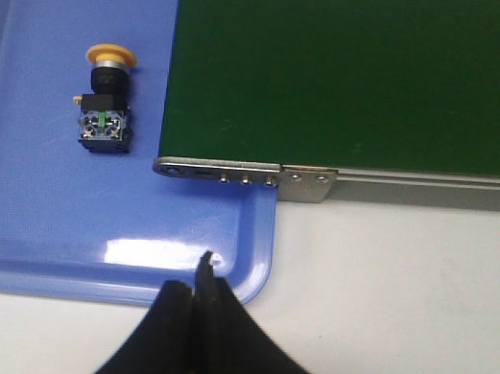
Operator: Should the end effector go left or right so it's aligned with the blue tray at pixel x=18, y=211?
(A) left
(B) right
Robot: A
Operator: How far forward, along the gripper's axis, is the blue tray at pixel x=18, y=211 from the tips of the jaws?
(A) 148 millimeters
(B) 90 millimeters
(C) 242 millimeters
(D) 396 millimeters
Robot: C
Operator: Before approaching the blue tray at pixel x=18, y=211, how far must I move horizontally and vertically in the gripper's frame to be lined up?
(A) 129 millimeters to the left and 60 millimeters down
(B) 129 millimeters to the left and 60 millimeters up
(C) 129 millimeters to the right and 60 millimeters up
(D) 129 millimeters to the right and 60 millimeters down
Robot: A
